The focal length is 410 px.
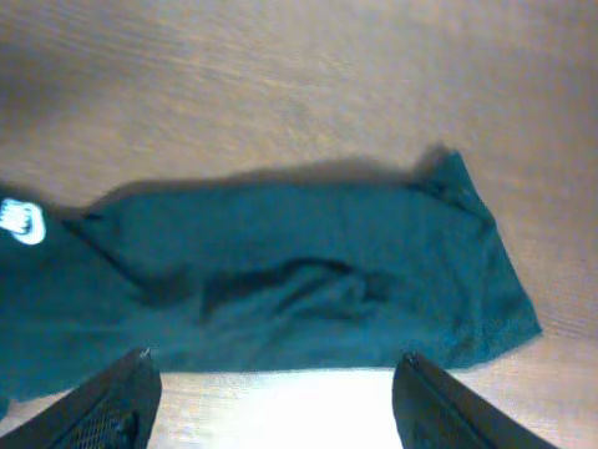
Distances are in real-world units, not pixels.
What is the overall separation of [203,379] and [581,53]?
0.479 m

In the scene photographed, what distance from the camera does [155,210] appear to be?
11.17 inches

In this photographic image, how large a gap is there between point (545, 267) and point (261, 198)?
0.876 feet

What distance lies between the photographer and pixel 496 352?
0.325 meters

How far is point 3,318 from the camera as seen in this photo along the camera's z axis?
227 millimetres

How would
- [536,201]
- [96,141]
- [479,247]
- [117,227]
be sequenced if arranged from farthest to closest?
[536,201] > [479,247] > [96,141] > [117,227]

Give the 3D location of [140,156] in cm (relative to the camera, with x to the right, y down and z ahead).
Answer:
(-12.1, -5.2, 30.1)

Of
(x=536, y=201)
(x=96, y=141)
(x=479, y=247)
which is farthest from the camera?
(x=536, y=201)

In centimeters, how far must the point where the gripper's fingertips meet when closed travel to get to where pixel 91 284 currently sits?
19.3

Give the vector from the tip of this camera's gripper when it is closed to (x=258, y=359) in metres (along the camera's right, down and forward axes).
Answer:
(-0.024, 0.064, 0.198)

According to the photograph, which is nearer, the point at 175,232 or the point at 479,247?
the point at 175,232

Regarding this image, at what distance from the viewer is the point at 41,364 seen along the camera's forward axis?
23.3cm

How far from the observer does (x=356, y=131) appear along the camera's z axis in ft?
1.148

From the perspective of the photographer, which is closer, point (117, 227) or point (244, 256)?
point (117, 227)

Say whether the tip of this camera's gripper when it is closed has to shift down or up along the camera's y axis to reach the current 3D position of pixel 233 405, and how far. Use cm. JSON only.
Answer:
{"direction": "down", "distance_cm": 9.7}

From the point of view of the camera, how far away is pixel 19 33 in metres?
0.292

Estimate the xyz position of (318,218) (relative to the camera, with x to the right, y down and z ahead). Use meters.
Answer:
(0.014, -0.004, 0.313)

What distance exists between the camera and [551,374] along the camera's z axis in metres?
0.361

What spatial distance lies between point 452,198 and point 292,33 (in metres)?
0.196

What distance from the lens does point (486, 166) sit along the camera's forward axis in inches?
14.85

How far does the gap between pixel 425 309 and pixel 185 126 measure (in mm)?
234

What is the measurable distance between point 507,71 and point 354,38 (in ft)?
0.517

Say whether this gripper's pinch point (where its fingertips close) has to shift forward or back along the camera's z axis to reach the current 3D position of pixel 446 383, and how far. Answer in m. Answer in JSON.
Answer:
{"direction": "back", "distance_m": 0.020}

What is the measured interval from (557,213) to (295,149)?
0.255 m

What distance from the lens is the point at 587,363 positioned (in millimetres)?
372

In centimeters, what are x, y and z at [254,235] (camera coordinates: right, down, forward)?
(-3.4, 0.8, 30.3)
